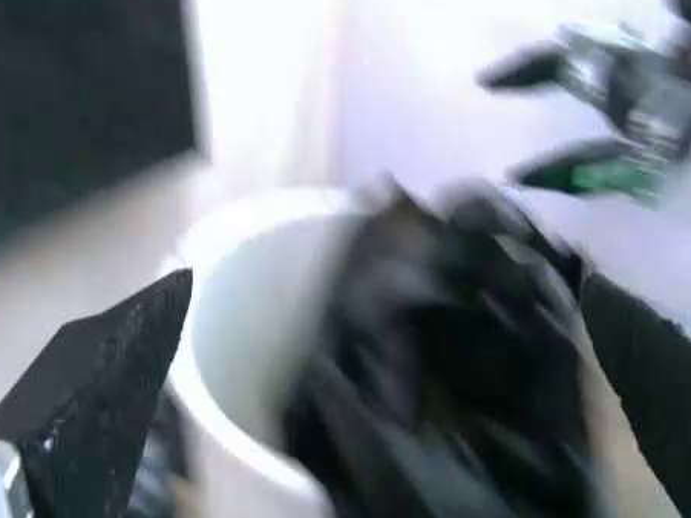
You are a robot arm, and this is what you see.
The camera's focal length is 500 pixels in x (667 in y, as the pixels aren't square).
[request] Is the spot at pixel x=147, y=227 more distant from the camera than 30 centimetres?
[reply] Yes
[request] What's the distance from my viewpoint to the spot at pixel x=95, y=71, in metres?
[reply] 0.477
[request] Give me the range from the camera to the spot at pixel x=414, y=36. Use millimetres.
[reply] 841
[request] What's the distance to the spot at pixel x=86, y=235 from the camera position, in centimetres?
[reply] 55.2
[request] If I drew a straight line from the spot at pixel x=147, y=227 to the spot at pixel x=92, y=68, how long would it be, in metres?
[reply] 0.189
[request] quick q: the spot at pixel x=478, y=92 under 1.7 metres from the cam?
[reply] Yes
